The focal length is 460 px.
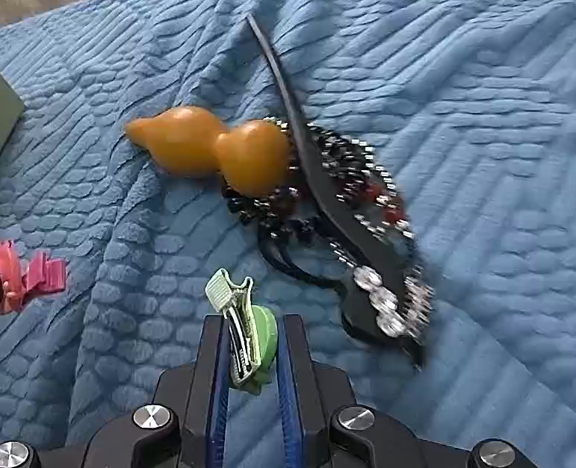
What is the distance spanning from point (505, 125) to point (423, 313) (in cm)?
9.8

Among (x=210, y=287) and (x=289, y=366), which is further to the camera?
(x=210, y=287)

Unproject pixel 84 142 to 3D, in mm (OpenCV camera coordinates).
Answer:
(-107, -48, 221)

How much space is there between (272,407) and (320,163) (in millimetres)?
87

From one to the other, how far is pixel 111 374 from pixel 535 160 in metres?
0.189

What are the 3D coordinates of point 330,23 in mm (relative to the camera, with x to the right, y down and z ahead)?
(25, -114, 231)

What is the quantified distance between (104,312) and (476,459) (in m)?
0.140

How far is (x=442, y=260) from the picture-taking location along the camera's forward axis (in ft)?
0.521

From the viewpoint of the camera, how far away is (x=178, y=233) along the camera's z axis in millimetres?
180

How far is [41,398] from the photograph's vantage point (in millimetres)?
153

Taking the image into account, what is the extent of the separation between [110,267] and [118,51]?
0.531ft

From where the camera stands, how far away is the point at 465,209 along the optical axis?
0.555 ft

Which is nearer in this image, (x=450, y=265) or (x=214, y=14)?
(x=450, y=265)

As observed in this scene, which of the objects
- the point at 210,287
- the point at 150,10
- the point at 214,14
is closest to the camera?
the point at 210,287

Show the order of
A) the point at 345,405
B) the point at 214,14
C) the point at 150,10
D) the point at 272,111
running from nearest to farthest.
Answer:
1. the point at 345,405
2. the point at 272,111
3. the point at 214,14
4. the point at 150,10

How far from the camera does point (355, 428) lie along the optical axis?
0.078 metres

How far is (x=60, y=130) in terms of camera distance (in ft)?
0.764

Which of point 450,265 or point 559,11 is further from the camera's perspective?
point 559,11

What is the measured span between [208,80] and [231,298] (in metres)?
0.123

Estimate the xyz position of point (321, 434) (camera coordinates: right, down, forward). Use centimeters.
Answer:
(0.7, 3.6, 7.8)

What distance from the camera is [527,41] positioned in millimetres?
206

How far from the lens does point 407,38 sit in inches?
8.61

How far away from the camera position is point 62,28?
0.305 meters
